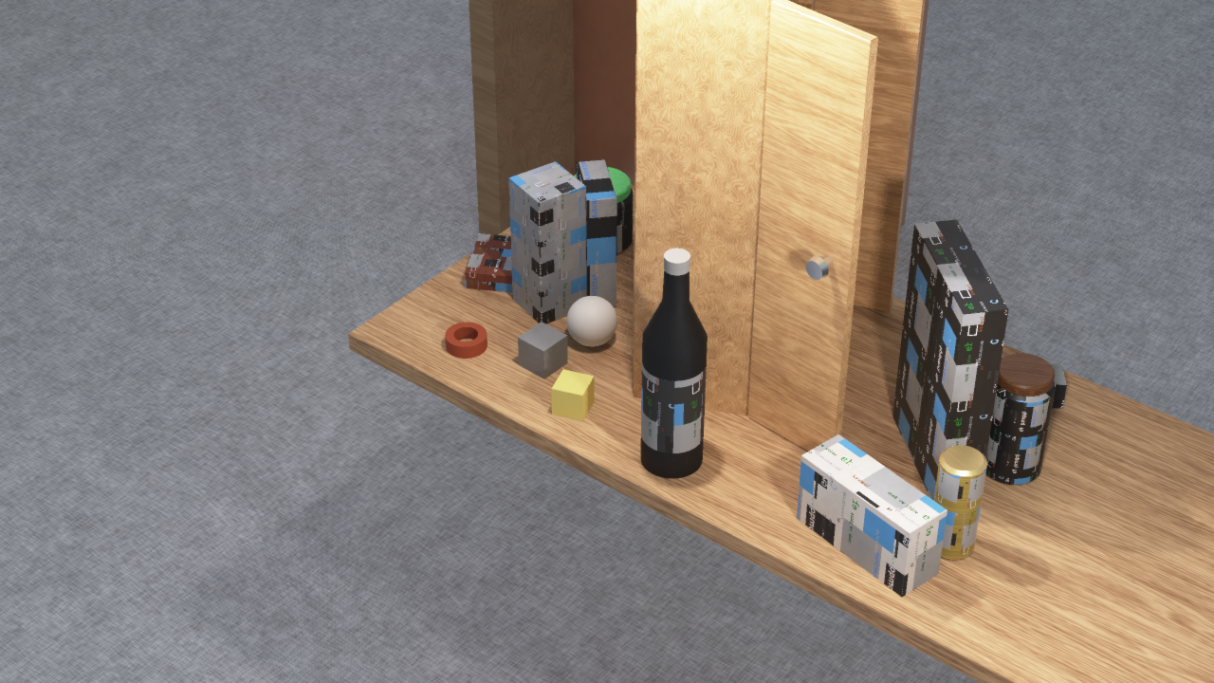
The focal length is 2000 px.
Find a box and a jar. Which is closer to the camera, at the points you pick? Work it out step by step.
Box: at (547, 241), depth ≈ 258.9 cm
Jar: at (1020, 418), depth ≈ 233.8 cm
Comparison: 233.8 < 258.9
Closer: jar
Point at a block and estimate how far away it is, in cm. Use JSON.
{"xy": [573, 395], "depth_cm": 248.3}
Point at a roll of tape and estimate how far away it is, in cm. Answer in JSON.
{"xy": [466, 346], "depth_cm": 259.5}
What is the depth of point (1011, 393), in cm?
232.8
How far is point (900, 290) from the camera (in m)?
4.000
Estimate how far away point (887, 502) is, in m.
2.233
